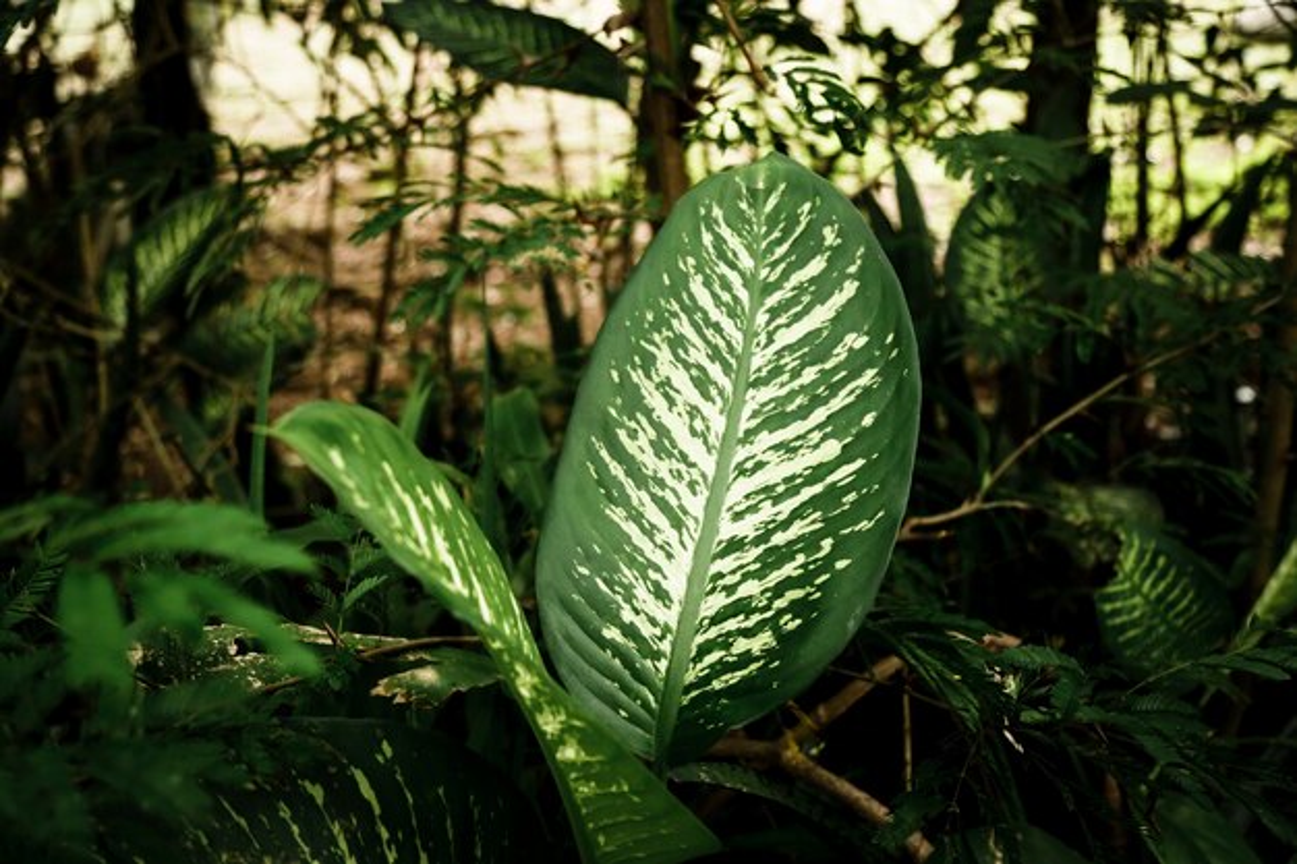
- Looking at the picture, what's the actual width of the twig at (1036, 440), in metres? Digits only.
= 0.007
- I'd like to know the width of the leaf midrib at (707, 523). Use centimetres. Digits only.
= 0.7
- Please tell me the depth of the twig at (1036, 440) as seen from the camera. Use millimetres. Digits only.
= 1058
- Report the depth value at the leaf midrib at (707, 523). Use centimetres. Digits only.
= 75.5
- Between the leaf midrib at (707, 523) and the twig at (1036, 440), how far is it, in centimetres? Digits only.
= 36.9
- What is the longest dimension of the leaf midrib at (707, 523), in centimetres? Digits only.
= 25.1
